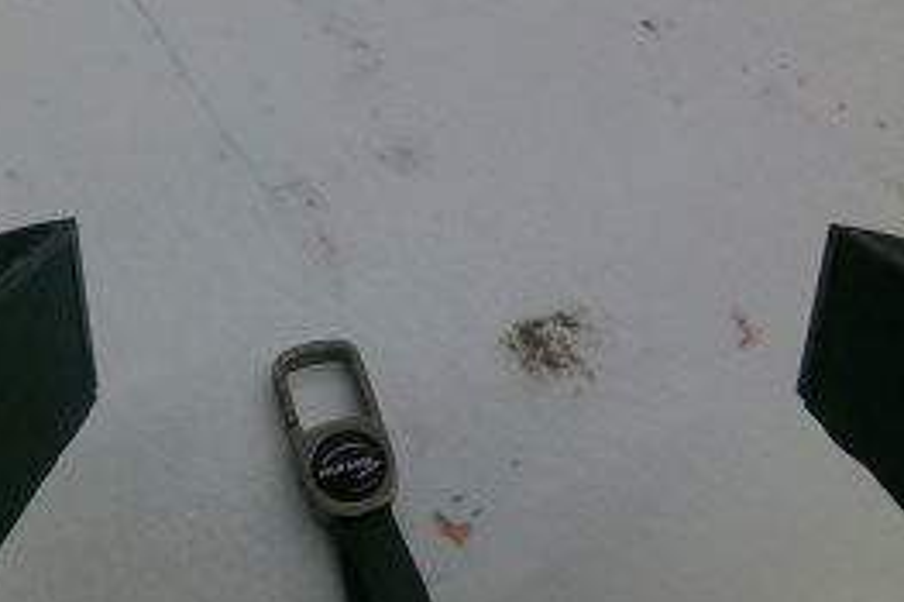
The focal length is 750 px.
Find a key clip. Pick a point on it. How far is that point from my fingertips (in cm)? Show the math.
Where the fingertips would meet: pixel (435, 259), depth ≈ 11.4 cm
Key clip: pixel (342, 448), depth ≈ 16.0 cm
Ahead = object depth − fingertip depth = 16.0 − 11.4 = 4.6 cm
Right of the fingertips ≈ -1.6 cm
Down from the fingertips ≈ 4.4 cm
Total distance = √(ahead² + right² + down²) = √(4.6² + (-1.6)² + 4.4²) = 6.6 cm
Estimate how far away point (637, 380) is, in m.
0.186
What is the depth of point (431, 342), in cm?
18.7
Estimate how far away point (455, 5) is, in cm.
28.6
